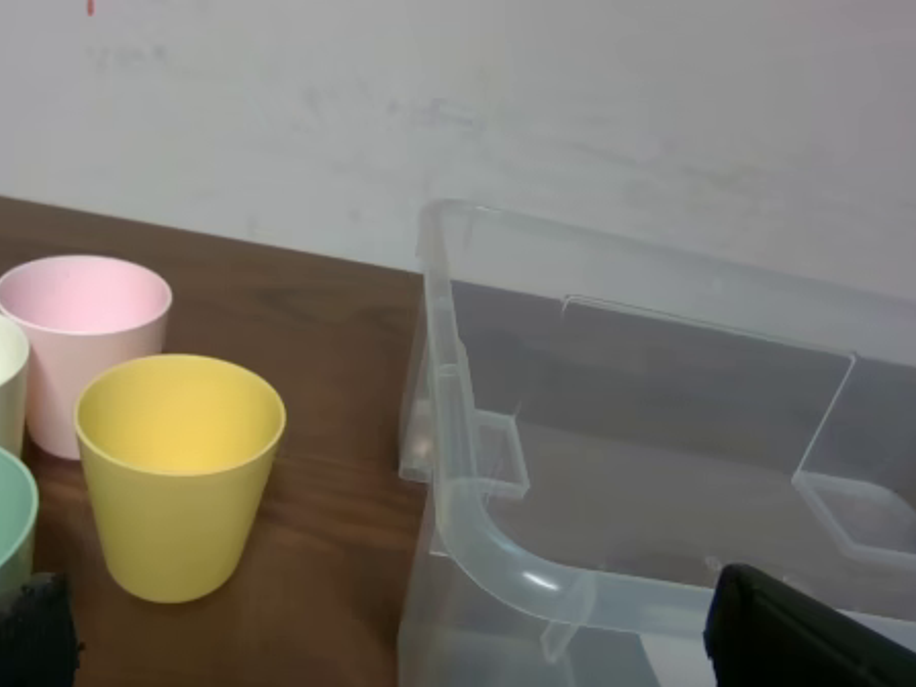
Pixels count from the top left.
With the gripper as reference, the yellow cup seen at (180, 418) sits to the left.
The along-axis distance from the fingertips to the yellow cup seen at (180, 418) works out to 18.2 cm.
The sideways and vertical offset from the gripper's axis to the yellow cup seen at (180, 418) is 8.7 cm left and 7.6 cm down.
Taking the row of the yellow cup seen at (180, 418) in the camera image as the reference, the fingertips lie below it.
